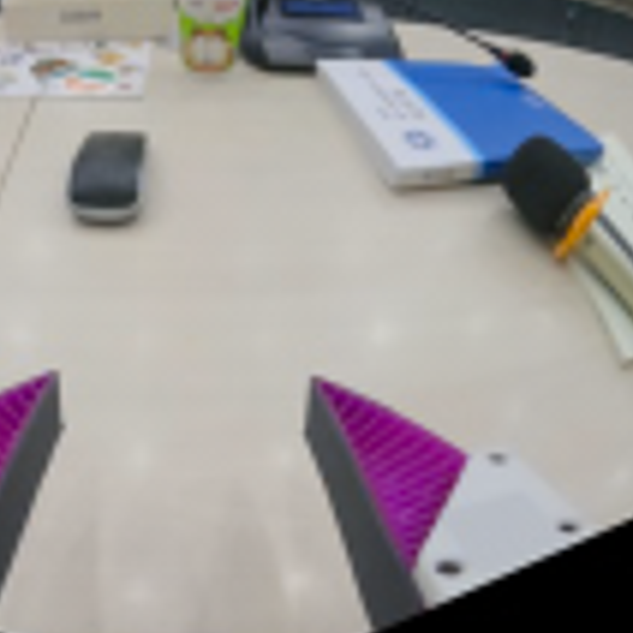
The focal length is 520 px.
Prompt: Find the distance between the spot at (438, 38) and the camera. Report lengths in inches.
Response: 28.2 in

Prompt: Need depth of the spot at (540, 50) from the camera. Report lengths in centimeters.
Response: 79.0 cm

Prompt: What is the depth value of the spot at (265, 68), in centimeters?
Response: 53.6 cm

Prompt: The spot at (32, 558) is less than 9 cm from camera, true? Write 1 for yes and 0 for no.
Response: 0

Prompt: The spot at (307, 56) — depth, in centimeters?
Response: 54.0 cm

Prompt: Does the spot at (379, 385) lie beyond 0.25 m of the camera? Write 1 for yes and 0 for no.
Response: 1

